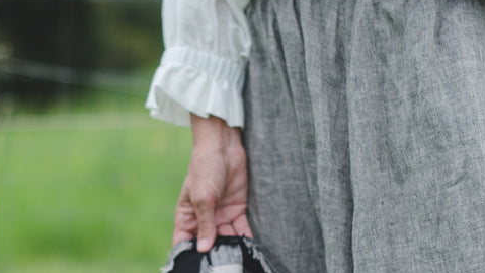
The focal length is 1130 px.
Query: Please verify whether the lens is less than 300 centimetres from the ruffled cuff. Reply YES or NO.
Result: YES.
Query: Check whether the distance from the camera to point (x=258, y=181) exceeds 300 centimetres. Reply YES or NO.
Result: NO.
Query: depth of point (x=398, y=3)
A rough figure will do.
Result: 130 centimetres.
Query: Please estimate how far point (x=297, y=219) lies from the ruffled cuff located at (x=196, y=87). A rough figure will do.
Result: 21 centimetres.
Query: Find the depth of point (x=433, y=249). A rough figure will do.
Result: 127 centimetres.
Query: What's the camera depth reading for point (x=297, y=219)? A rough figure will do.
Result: 144 centimetres.
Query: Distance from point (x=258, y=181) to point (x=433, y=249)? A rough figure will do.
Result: 28 centimetres.
